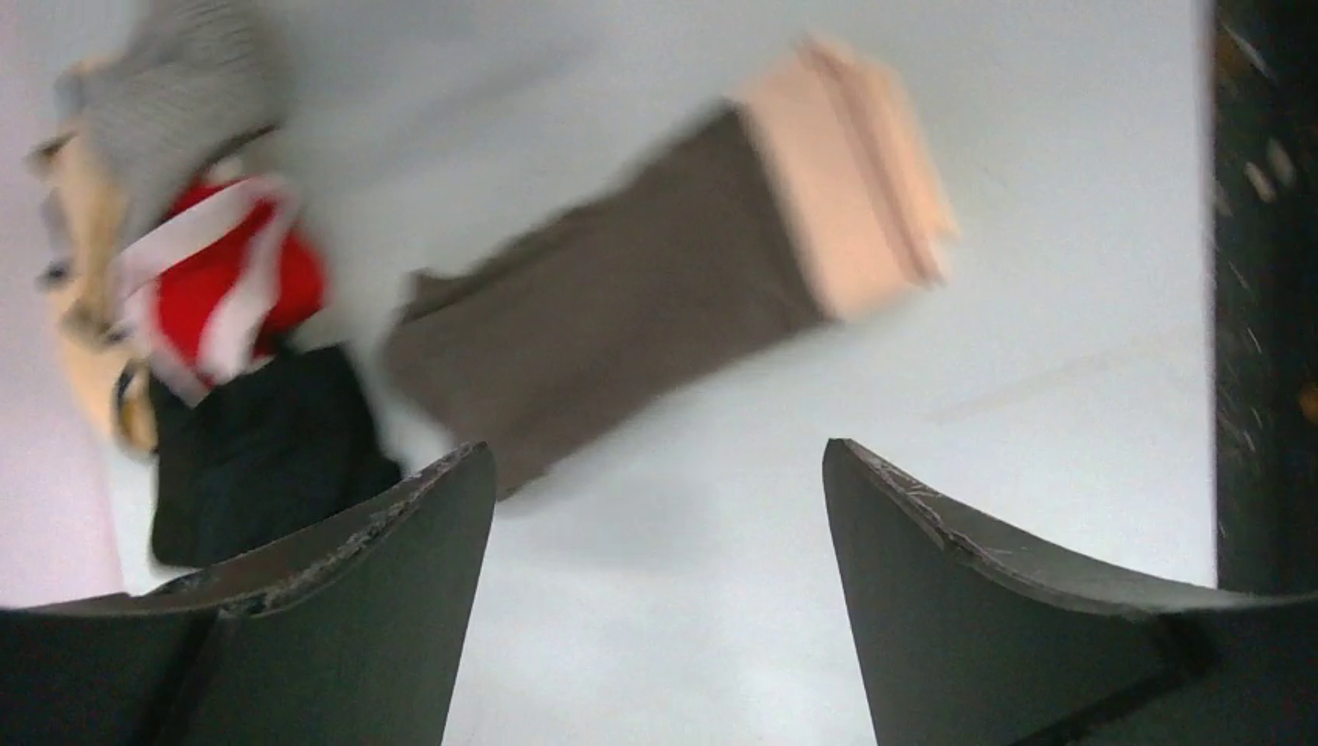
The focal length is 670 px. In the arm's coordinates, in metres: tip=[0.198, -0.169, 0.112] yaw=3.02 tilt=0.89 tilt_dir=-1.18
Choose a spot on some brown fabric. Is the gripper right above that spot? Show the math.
Brown fabric: at (638, 294)
Where the gripper would land: (806, 397)
Gap right in the picture: about -0.058 m
Gap up in the picture: about 0.035 m
Picture right, in the arm's axes = (cos(yaw), sin(yaw)) = (cos(3.02), sin(3.02)) = (-0.993, 0.121)
Picture up, in the arm's axes = (-sin(yaw), cos(yaw)) = (-0.121, -0.993)
Move = gap right * picture right + gap up * picture up = -0.058 * (-0.993, 0.121) + 0.035 * (-0.121, -0.993) = (0.053, -0.042) m
Target = tip + move = (0.198, -0.169) + (0.053, -0.042) = (0.251, -0.211) m
Length of the move = sqrt(0.053^2 + (-0.042)^2) = 0.068 m
Lined up (within 0.02 m)? 0.068 >= 0.02, so no
